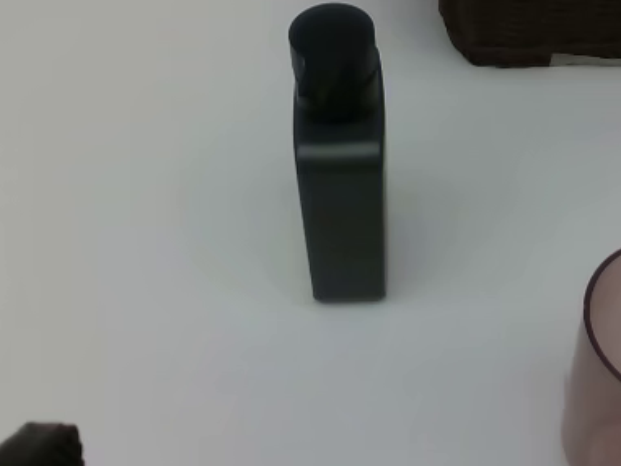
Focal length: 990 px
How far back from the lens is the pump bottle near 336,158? 35.2 centimeters
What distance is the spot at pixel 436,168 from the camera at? 48.4 centimeters
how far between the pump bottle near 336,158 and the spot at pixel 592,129 19.5 centimeters
